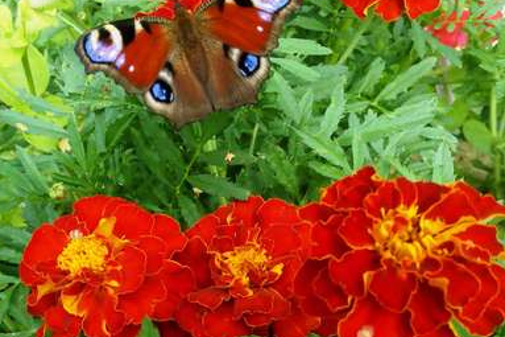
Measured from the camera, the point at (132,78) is thirty-four centimetres away.
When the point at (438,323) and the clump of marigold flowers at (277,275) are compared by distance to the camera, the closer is the point at (438,323).
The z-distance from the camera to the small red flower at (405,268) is twenty-five centimetres.
